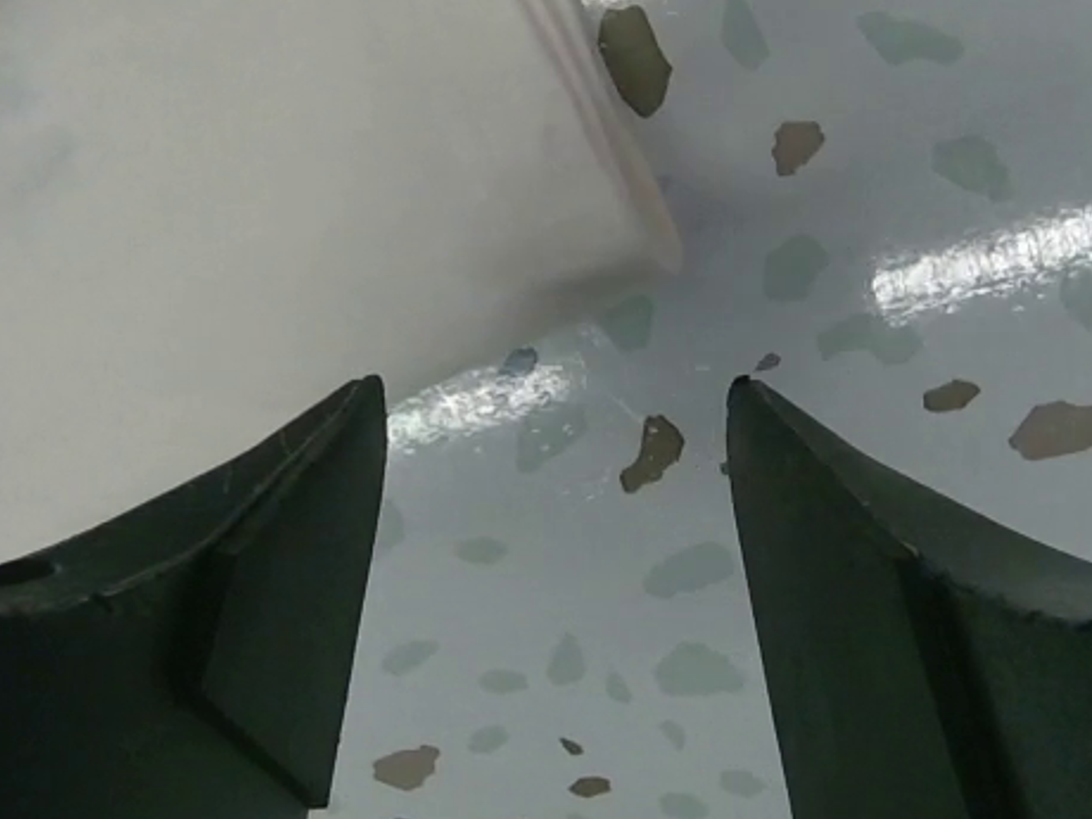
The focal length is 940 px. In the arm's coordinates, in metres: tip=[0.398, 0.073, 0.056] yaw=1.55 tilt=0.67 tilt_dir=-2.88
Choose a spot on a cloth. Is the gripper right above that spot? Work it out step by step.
Cloth: at (202, 110)
Going straight down, the gripper lands at: (602, 326)
Gap right in the image ≈ -0.085 m
Gap up in the image ≈ 0.043 m
Image right, in the arm's axes = (cos(yaw), sin(yaw)) = (cos(1.55), sin(1.55)) = (0.021, 1.000)
Image up, in the arm's axes = (-sin(yaw), cos(yaw)) = (-1.000, 0.021)
Move = gap right × image right + gap up × image up = -0.085 × (0.021, 1.000) + 0.043 × (-1.000, 0.021) = (-0.045, -0.084) m
Target = tip + move = (0.398, 0.073) + (-0.045, -0.084) = (0.353, -0.011) m
Length of the move = √((-0.045)² + (-0.084)²) = 0.095 m
Lined up (within 0.02 m)? 0.095 ≥ 0.02, so no
